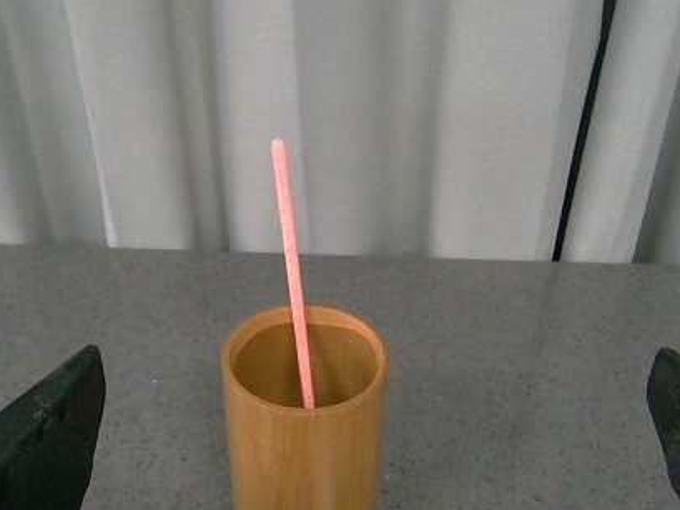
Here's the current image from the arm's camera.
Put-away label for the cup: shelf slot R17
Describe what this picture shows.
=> A pink stick stands in a round, tan wooden-looking cup on a speckled grey surface, with a pale curtain and a dark cord behind it and dark gripper fingers at the left and right edges.
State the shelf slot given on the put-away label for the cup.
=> The cup goes in shelf slot R17.
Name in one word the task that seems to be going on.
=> Grasping
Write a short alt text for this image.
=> A pink stick leaning in a wooden-looking cup between two dark gripper fingers.
From the spot at x=266, y=92, how far is the holder @ x=301, y=451 in mm? No need to be exact.
=> About 345 millimetres
